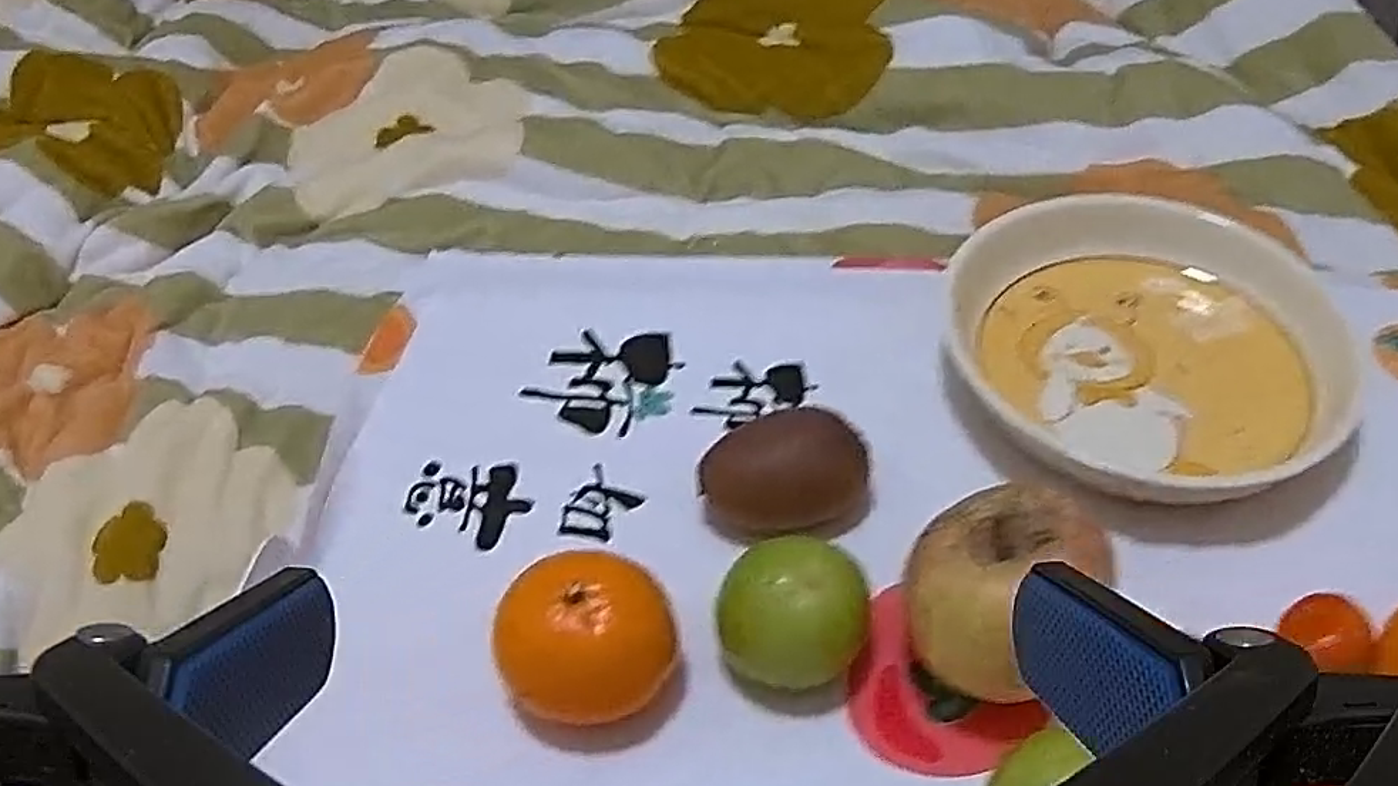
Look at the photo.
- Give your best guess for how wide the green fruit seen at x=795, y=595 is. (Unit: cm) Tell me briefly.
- The green fruit seen at x=795, y=595: about 4.9 cm.
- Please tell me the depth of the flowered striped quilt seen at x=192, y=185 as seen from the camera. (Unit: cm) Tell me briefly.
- It's 101.0 cm away.
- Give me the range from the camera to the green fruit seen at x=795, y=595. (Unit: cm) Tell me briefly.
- Looks like 32.9 cm.
